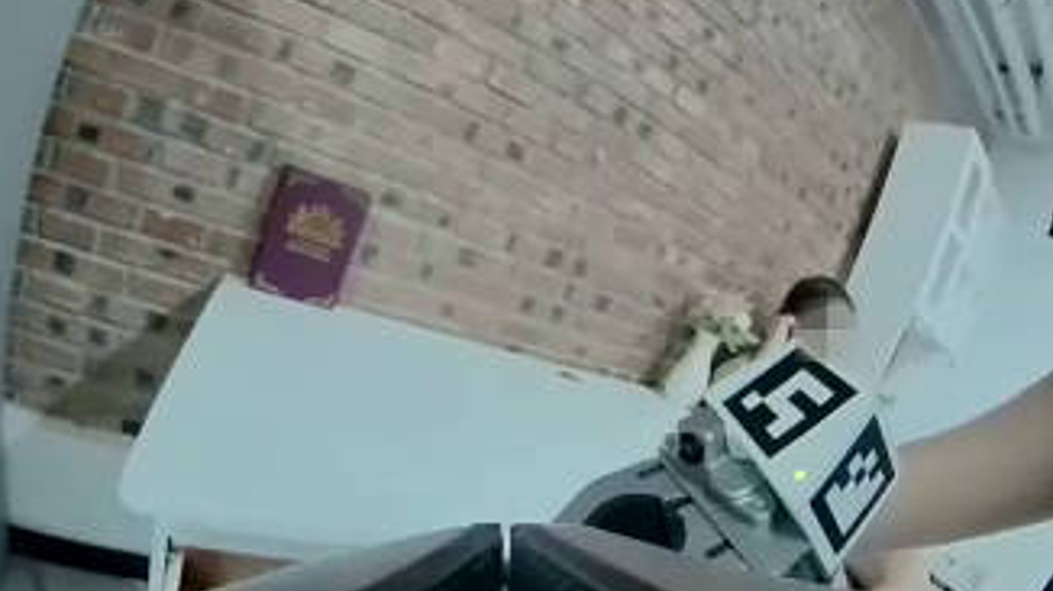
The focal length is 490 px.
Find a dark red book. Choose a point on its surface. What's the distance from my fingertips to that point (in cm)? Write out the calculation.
Where the fingertips would meet: at (529, 512), depth ≈ 11.0 cm
Dark red book: at (308, 240), depth ≈ 80.1 cm
Ahead = object depth − fingertip depth = 80.1 − 11.0 = 69.1 cm
Right of the fingertips ≈ -32.7 cm
Down from the fingertips ≈ -13.5 cm
Distance = √(ahead² + right² + down²) = √(69.1² + (-32.7)² + (-13.5)²) = 77.6 cm
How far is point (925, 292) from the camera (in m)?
1.28
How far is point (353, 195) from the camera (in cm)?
80.9
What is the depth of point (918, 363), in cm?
170.0
